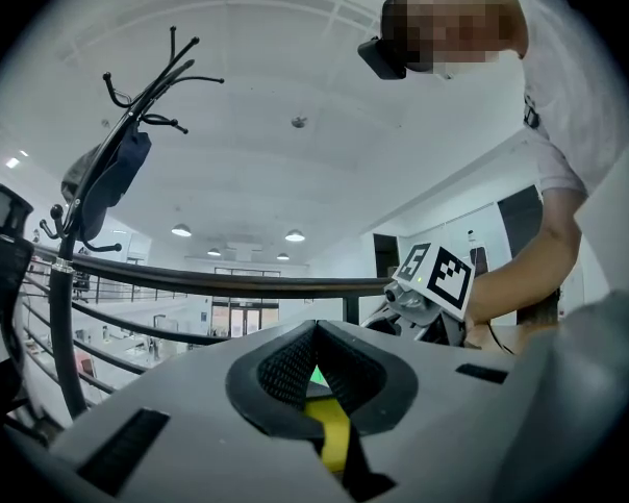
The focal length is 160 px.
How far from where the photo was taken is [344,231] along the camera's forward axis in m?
4.322

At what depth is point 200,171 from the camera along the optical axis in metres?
3.182

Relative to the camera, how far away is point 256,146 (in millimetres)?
2849

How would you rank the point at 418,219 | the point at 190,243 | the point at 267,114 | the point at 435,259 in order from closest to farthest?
1. the point at 435,259
2. the point at 267,114
3. the point at 418,219
4. the point at 190,243

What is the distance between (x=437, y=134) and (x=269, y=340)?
3086 mm

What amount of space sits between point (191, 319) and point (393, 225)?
7.874m

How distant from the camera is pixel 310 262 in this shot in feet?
22.039

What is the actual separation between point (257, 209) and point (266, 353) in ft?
16.863

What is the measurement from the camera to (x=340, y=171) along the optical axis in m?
3.685

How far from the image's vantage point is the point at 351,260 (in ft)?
14.914

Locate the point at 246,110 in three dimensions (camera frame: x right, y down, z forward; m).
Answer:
(-1.195, -2.455, 2.063)

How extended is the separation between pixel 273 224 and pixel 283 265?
221.8cm

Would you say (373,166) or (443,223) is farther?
(443,223)

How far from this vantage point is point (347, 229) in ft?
13.694

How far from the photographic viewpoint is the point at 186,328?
4820 mm

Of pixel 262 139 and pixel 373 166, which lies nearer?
pixel 262 139

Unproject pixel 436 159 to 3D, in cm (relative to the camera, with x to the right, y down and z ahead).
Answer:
(184.4, -137.2, 181.2)

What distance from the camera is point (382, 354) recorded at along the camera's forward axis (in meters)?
0.063

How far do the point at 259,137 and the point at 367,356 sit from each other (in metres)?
3.679

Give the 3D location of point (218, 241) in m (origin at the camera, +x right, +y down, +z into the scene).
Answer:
(-3.801, -0.398, 5.661)

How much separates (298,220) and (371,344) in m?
5.424

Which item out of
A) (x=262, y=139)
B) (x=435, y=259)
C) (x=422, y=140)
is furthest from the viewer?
(x=262, y=139)

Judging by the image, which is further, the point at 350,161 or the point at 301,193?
the point at 301,193
